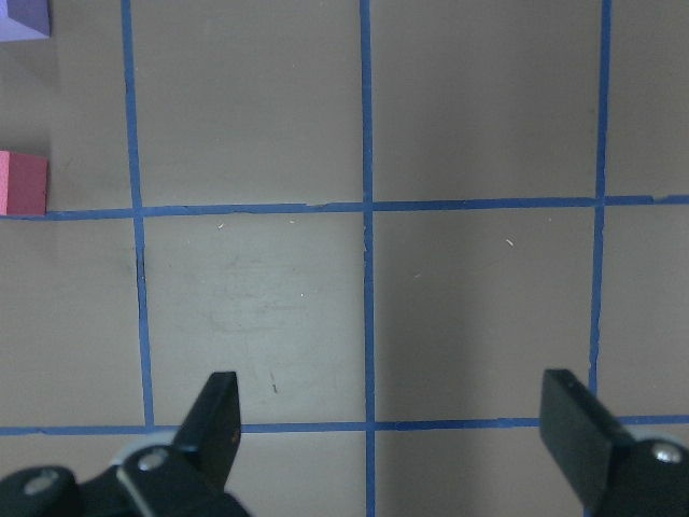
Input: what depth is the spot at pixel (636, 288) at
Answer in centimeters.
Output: 52.7 centimeters from the camera.
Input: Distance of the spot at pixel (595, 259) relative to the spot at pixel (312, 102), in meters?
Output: ~0.334 meters
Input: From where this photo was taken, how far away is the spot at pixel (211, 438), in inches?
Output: Its depth is about 4.5 inches.
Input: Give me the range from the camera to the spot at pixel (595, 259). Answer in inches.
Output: About 20.6 inches from the camera.
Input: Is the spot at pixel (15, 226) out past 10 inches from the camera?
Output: yes
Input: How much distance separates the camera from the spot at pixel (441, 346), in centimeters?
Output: Its depth is about 53.5 centimeters.
